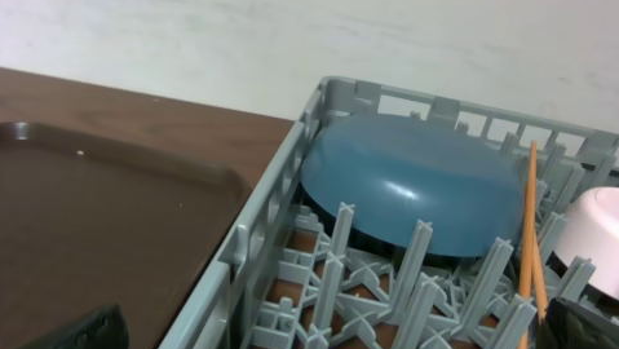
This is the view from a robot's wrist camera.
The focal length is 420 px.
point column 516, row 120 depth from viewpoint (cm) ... 48.2
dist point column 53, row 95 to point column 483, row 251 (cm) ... 58.2
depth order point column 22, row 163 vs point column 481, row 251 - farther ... point column 22, row 163
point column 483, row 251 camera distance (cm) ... 29.5
